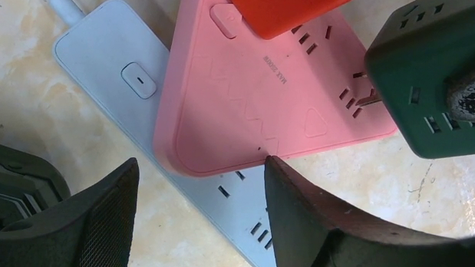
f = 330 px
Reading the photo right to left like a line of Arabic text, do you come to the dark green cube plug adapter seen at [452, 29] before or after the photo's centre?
before

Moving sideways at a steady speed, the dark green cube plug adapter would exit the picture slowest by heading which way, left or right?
left

